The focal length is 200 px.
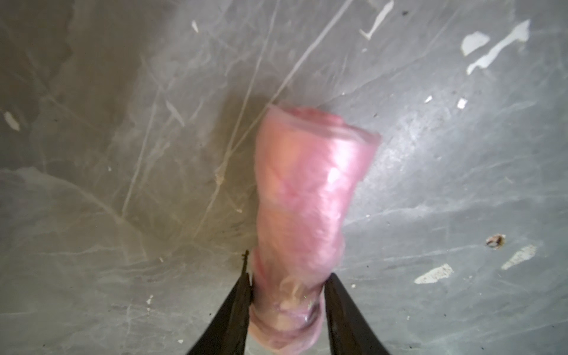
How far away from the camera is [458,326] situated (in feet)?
0.463

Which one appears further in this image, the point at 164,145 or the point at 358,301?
the point at 358,301

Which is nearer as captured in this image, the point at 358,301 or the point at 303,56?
the point at 303,56

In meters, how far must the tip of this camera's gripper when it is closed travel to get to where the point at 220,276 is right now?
0.051

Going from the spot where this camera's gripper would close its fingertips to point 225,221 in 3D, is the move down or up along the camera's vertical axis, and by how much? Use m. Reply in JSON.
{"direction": "up", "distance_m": 0.025}

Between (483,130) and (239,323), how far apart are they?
5.04 inches

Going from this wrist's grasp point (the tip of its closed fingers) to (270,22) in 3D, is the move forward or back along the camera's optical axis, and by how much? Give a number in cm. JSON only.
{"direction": "back", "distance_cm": 2.0}

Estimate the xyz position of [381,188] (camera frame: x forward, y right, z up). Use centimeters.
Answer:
(10.0, 4.8, -0.8)

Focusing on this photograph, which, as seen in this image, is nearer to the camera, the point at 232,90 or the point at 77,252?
the point at 232,90

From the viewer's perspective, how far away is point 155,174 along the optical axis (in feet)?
0.323

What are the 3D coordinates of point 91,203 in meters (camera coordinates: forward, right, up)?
(0.105, -0.103, -0.016)

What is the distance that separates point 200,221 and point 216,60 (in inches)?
2.97

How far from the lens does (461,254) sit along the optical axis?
117 mm

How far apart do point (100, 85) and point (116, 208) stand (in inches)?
2.29

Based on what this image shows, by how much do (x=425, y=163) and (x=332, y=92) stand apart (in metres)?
0.056

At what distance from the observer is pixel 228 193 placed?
0.335 ft

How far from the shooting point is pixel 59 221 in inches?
4.28

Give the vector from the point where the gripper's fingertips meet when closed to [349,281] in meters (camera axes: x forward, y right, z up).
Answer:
(0.029, 0.040, -0.014)

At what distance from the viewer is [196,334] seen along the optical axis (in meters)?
0.145

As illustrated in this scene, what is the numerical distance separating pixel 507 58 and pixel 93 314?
265 millimetres

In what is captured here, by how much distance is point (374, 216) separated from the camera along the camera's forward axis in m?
0.107

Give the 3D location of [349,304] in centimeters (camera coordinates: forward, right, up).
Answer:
(7.3, 2.4, -4.6)

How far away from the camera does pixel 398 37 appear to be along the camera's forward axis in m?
0.077

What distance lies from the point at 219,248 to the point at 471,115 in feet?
0.458

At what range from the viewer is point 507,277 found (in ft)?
0.405

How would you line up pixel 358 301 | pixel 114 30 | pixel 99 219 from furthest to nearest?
pixel 358 301 → pixel 99 219 → pixel 114 30

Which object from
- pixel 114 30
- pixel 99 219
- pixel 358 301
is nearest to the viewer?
pixel 114 30
